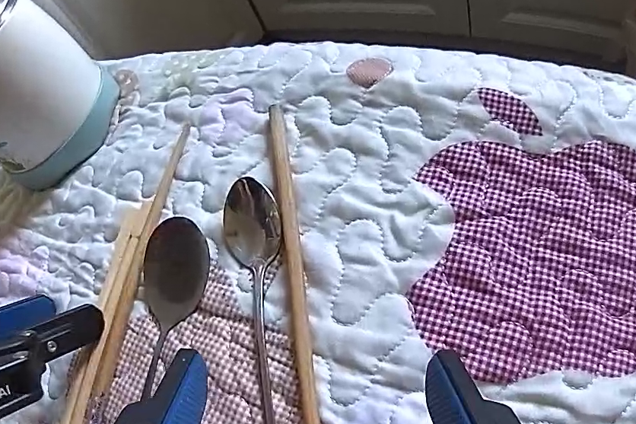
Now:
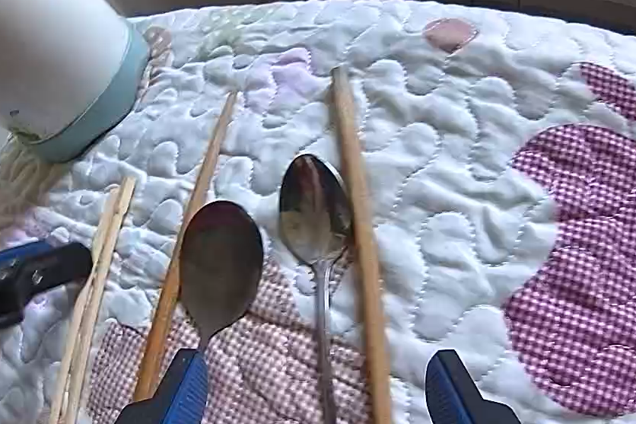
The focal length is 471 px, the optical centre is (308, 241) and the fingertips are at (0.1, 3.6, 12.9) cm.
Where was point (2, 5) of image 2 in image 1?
out of view
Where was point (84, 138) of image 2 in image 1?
[62, 167]
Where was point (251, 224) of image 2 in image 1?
[201, 236]
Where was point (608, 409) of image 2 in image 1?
[503, 375]
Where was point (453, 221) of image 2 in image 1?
[365, 226]
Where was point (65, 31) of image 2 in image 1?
[48, 74]
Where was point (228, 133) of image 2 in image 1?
[183, 161]
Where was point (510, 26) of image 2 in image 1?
[422, 61]
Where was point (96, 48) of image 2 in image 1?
[73, 89]
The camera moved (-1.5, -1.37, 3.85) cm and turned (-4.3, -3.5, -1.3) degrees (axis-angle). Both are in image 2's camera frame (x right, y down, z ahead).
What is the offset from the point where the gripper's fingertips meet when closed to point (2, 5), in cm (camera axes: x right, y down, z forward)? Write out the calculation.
Same point in image 1: out of view, so can't triangulate
Depth by eye ≈ 17.6 cm
Right of the camera ≈ -15.3 cm
Down from the camera ≈ -11.7 cm
Offset = (right, down, depth) - fingertips = (-15.3, -11.7, 17.6) - (0.1, 3.6, 12.9) = (-15.4, -15.3, 4.7) cm
Between the fingers? no
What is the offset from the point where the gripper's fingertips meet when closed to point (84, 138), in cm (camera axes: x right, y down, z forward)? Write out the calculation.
Same point in image 1: (62, 167)
Lens distortion: too large to triangulate
Depth by eye ≈ 25.4 cm
Right of the camera ≈ -13.5 cm
Down from the camera ≈ -6.2 cm
Offset = (right, down, depth) - fingertips = (-13.5, -6.2, 25.4) - (0.1, 3.6, 12.9) = (-13.6, -9.8, 12.5) cm
Between the fingers? no
